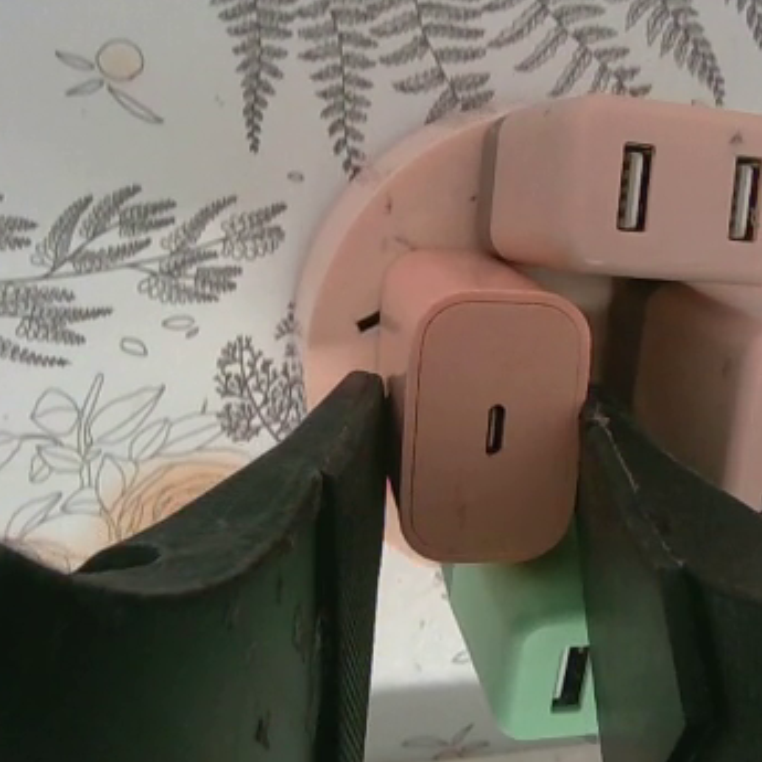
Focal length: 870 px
- Is it a move to the right to line the TCP up with the socket near (352, 230)?
a: Yes
b: No
- b: No
- Q: lateral offset of the green block near (535, 661) from the end effector's fingertips.
- Right 0.4 inches.
- Along the approach direction, how far is the socket near (352, 230) past the fingertips?
a: 2.7 inches
b: 1.1 inches
c: 4.2 inches
d: 1.8 inches
- b: 1.1 inches
